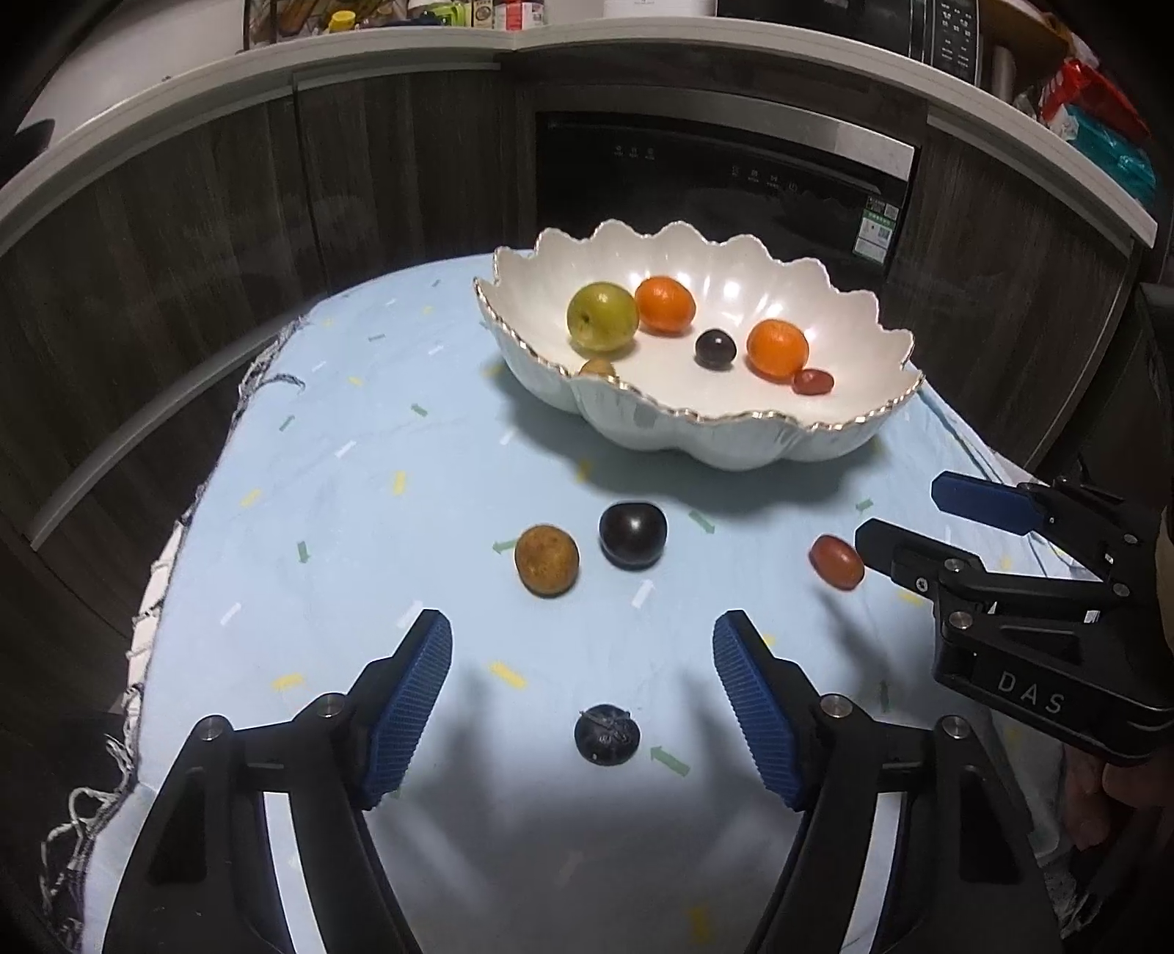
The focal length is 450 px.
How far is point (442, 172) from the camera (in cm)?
54.6
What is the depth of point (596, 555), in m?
0.20
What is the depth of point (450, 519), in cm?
20.5
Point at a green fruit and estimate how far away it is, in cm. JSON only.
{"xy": [601, 312], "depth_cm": 26.5}
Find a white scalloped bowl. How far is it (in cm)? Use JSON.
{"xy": [731, 419], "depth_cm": 16.0}
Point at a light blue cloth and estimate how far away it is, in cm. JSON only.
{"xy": [515, 846], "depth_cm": 11.3}
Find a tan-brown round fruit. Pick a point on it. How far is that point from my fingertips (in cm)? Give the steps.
Where the fingertips would meet: pixel (578, 615), depth ≈ 13.1 cm
Tan-brown round fruit: pixel (544, 555), depth ≈ 17.2 cm
Forward = object depth - fingertip depth = 17.2 - 13.1 = 4.1 cm
Right of the fingertips ≈ -1.3 cm
Down from the fingertips ≈ -1.3 cm
Distance = sqrt(forward^2 + right^2 + down^2) = sqrt(4.1^2 + (-1.3)^2 + (-1.3)^2) = 4.5 cm
